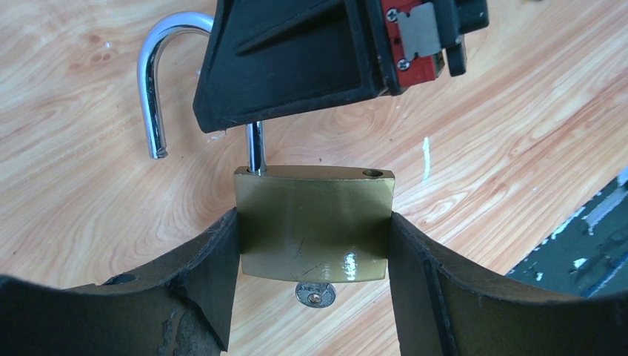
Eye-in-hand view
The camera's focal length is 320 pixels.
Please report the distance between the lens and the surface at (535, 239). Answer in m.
0.253m.

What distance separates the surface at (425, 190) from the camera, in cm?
22.9cm.

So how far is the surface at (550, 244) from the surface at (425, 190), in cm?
12.3cm.

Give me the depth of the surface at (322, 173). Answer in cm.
13.6cm.

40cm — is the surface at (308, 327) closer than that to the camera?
Yes.

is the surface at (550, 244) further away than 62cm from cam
No.

